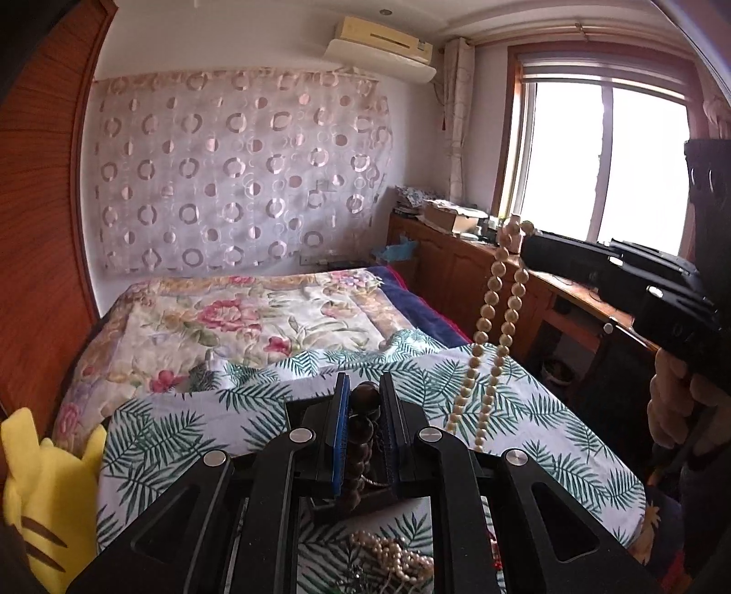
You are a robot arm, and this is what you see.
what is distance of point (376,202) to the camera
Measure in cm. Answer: 216.1
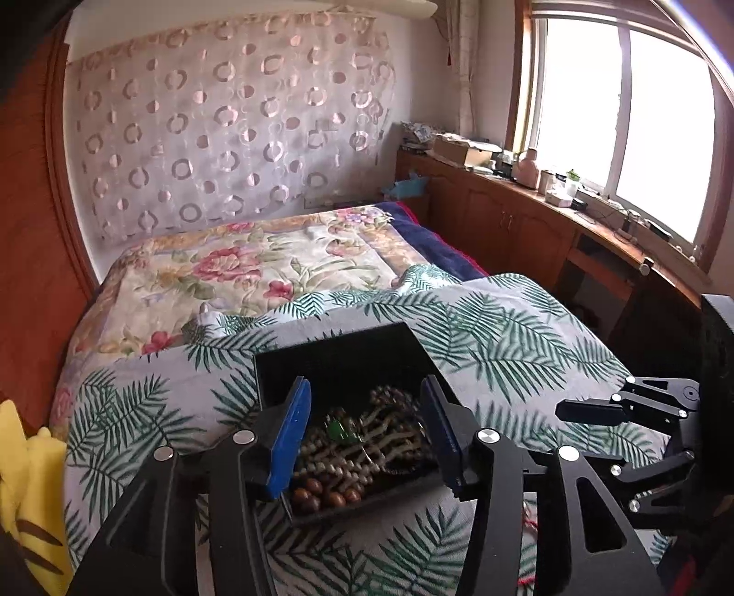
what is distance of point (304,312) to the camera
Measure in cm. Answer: 69.3
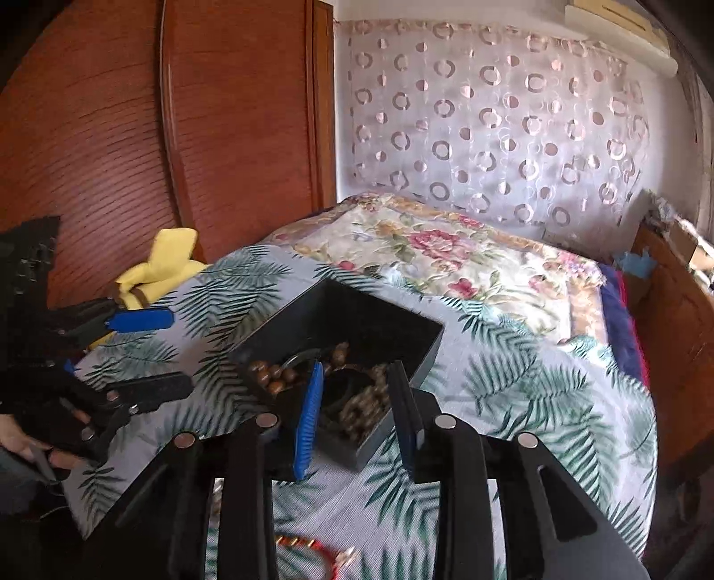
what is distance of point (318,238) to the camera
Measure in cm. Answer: 99.1
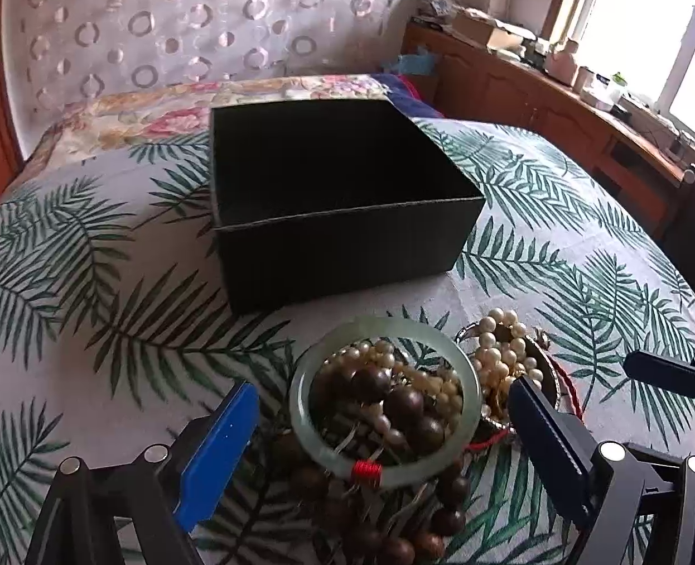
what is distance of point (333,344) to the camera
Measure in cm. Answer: 13.6
